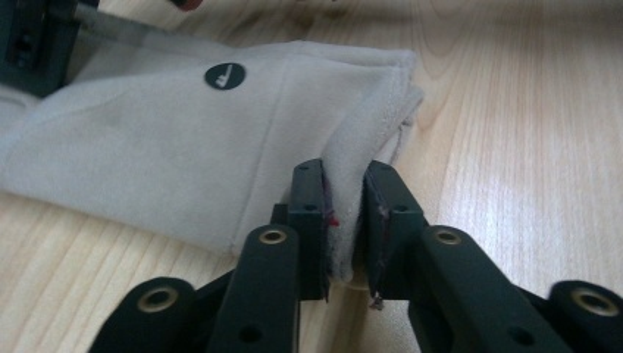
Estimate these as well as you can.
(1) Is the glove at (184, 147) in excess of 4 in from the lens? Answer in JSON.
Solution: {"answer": true}
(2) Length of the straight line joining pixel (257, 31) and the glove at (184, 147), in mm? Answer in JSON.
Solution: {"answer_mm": 88}
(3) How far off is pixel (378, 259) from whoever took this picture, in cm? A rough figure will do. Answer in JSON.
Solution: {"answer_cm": 8}
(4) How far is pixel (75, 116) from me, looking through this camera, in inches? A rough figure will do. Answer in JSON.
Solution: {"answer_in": 5}
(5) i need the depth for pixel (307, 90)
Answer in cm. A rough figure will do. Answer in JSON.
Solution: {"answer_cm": 13}
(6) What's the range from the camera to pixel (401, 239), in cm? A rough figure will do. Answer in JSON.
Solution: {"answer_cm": 7}
